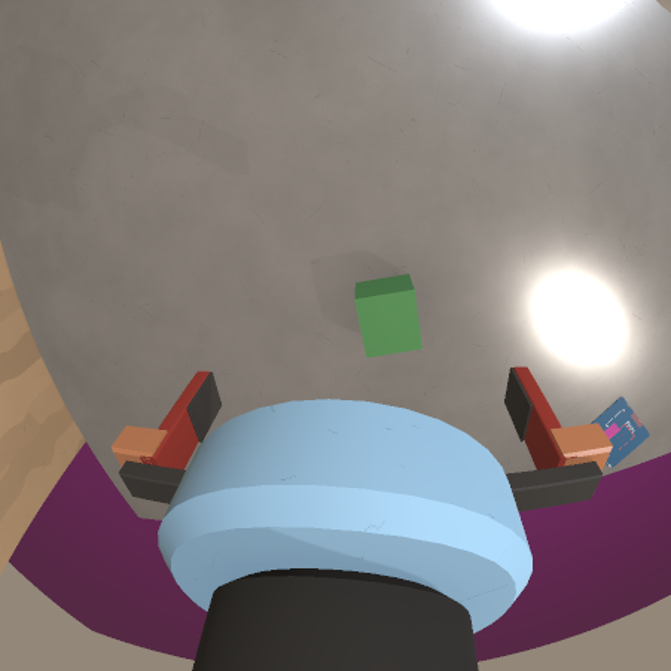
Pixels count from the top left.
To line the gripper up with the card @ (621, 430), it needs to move 23.1 cm right.
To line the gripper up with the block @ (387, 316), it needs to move 1.1 cm right.
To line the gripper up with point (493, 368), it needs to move 8.6 cm right.
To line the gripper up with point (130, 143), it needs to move 14.8 cm left.
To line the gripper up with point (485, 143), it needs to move 6.7 cm right.
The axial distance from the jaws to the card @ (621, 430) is 12.0 cm.
